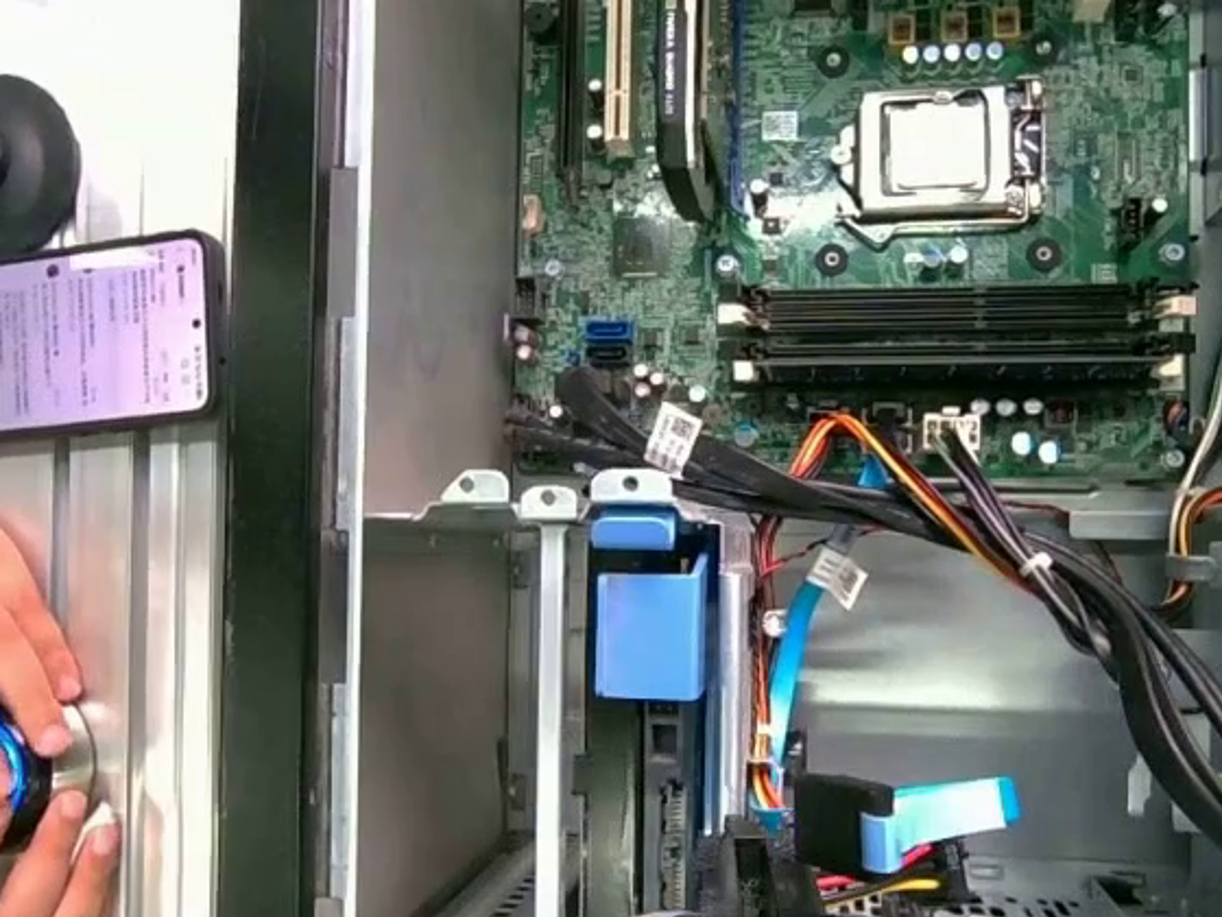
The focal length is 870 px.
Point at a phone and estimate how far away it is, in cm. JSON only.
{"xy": [114, 326], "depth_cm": 36.4}
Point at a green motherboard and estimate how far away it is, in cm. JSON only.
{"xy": [1074, 86], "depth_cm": 30.7}
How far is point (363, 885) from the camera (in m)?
0.22
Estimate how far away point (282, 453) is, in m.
0.17
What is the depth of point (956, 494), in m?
0.29
